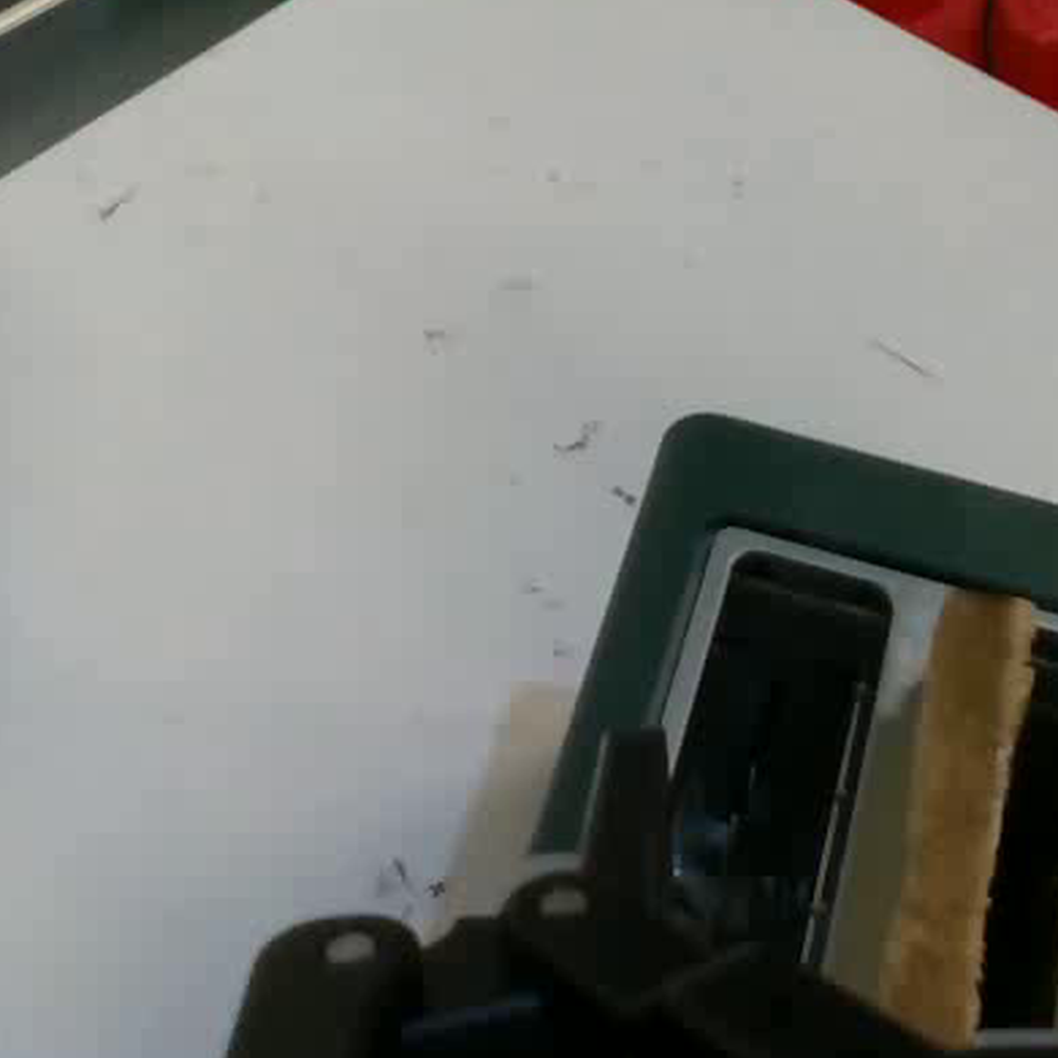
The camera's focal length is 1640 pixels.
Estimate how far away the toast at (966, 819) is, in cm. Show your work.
Real size ≈ 1.4 cm
Opposite edges: (906, 810), (1000, 824)
Size in the image = √((1000 - 906)² + (824 - 810)²) = 95 px
Distance from the camera = focal length × real size / size in the image = 1640 × 1.4 / 95 = 24.2 cm
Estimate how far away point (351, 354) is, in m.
0.56
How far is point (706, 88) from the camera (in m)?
0.68
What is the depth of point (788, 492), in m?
0.34
